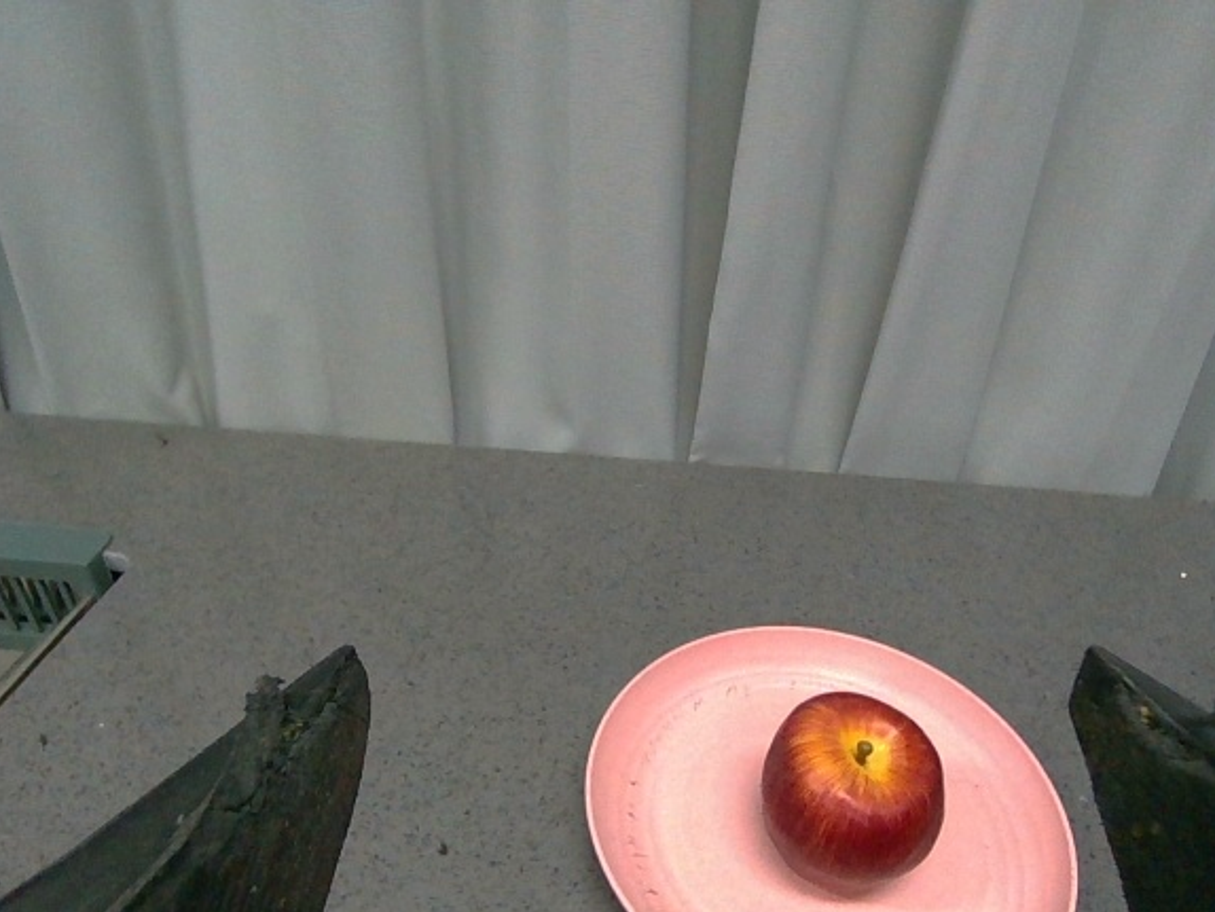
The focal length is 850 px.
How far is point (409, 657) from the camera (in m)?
0.499
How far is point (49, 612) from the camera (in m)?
0.589
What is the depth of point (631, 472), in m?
0.691
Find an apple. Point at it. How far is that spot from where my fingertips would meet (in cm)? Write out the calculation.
Where the fingertips would meet: at (718, 673), depth ≈ 10.2 cm
Apple: at (854, 781), depth ≈ 34.6 cm
Ahead = object depth - fingertip depth = 34.6 - 10.2 = 24.4 cm
Right of the fingertips ≈ 8.0 cm
Down from the fingertips ≈ 8.9 cm
Total distance = √(ahead² + right² + down²) = √(24.4² + 8.0² + 8.9²) = 27.2 cm
